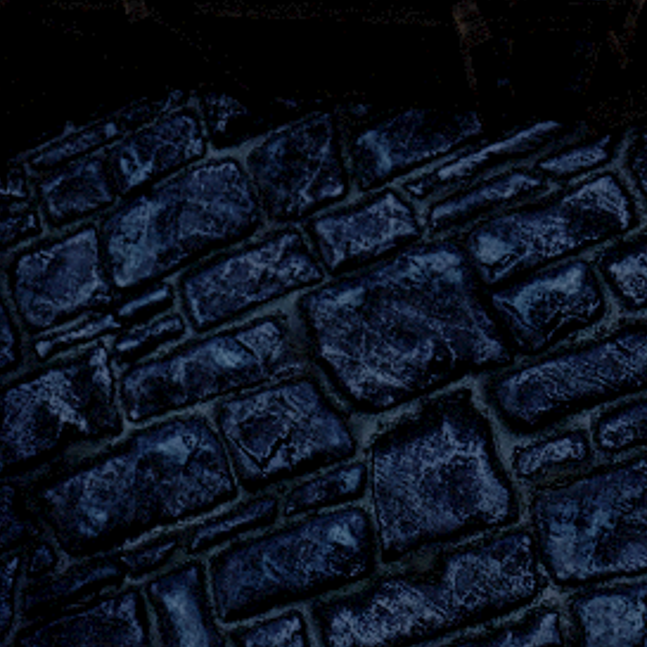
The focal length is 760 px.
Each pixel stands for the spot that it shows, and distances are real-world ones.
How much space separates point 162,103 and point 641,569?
4047 millimetres

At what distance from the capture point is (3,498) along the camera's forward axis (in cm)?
522

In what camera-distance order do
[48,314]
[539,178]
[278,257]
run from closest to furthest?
[539,178], [278,257], [48,314]

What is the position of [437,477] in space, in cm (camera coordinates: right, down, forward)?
(66, 84, 471)

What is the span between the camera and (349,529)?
191 inches

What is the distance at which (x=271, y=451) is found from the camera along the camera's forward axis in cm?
496

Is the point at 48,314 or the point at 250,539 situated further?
the point at 48,314

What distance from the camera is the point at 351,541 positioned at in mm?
4848

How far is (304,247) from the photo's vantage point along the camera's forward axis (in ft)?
15.9

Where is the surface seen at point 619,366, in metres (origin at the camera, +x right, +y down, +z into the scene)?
(1.66, 0.19, 4.43)

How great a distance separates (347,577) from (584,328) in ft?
6.64

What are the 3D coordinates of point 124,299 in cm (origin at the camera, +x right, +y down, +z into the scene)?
(-135, -20, 519)

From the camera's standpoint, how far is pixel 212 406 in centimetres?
505

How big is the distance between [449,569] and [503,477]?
0.62 m

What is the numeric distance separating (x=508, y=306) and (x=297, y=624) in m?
2.27

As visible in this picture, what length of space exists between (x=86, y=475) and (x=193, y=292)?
1.40 meters

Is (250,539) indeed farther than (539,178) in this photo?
Yes

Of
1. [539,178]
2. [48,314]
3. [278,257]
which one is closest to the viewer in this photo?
[539,178]

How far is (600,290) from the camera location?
14.5ft

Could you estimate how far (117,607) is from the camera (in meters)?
5.25

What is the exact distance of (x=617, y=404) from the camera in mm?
4439

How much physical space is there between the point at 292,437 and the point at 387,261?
4.06 feet
